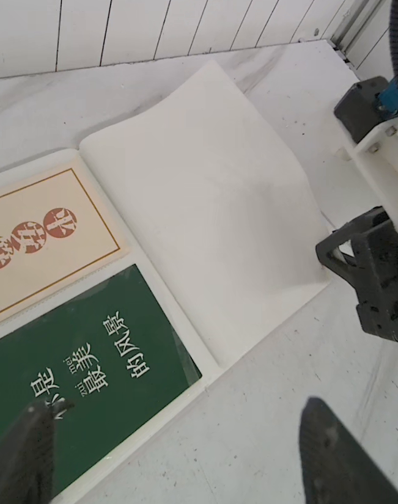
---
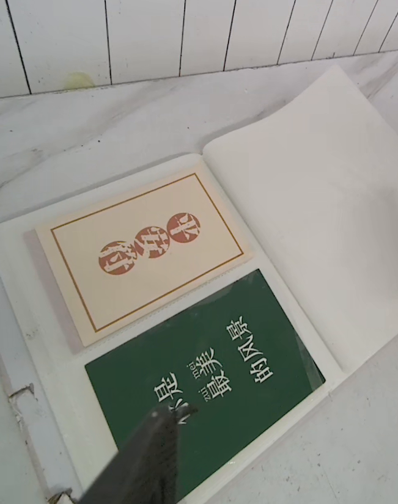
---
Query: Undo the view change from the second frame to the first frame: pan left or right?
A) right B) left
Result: B)
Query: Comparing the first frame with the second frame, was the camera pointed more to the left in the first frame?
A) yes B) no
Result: B)
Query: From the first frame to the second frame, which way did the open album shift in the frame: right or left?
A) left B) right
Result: B)
